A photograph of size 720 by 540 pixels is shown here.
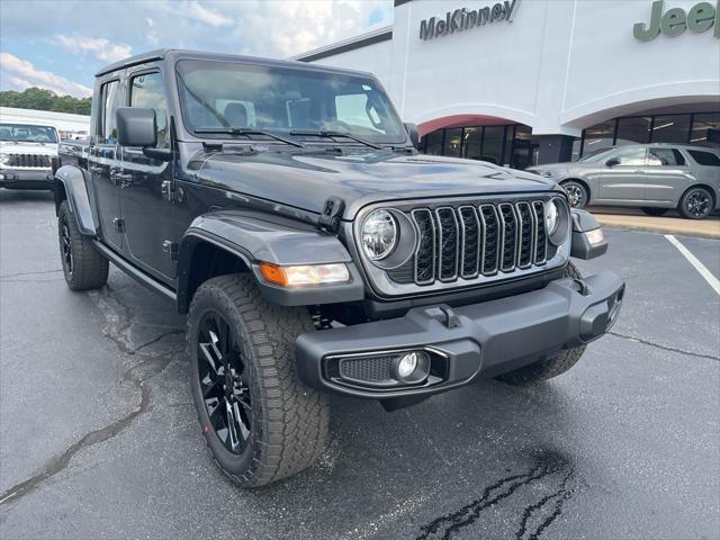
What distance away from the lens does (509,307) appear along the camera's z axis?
7.37ft

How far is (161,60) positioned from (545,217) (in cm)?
243

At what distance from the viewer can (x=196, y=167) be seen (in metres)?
2.90

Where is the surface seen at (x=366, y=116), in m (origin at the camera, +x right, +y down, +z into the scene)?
(0.04, -1.07, 3.80)

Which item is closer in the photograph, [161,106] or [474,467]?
[474,467]

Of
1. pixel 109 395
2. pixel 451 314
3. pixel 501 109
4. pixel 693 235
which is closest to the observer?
pixel 451 314

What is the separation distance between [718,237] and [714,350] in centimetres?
649

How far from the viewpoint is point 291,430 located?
82.4 inches

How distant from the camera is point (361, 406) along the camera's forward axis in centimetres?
312

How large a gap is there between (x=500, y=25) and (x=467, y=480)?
645 inches

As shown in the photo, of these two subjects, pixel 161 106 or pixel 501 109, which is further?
pixel 501 109

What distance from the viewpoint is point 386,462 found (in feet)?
8.50

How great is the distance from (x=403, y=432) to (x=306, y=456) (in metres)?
0.82

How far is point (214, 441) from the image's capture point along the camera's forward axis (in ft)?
8.21

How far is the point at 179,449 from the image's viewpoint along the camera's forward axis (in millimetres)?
2668

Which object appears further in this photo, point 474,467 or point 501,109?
point 501,109

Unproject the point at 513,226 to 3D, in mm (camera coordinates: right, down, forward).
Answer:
(689, -194, 2439)

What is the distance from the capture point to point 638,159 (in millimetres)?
11695

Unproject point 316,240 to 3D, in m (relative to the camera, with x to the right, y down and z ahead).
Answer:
(-0.16, -0.11, 2.04)

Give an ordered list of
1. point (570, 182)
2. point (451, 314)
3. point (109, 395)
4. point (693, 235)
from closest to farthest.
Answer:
point (451, 314)
point (109, 395)
point (693, 235)
point (570, 182)

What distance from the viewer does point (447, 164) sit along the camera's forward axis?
9.16 ft

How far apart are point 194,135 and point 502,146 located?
17891 millimetres

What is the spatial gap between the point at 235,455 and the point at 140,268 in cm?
188
